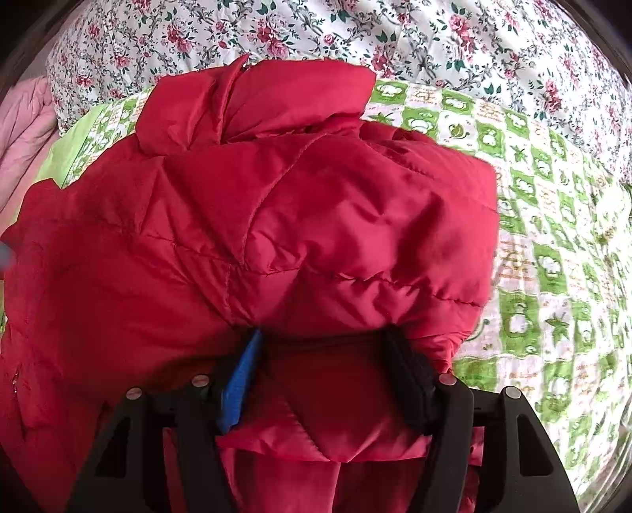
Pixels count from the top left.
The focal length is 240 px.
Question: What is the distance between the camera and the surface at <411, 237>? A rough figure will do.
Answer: Depth: 10 cm.

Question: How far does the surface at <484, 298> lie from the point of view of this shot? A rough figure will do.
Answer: The surface at <484, 298> sits about 10 cm away.

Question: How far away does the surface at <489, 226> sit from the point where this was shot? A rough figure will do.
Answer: 10 cm, roughly.

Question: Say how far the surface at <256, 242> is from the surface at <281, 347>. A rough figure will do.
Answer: Straight line: 5 cm.

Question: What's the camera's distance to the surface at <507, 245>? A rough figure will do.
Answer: Roughly 14 cm from the viewpoint.

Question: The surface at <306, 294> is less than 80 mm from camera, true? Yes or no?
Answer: no

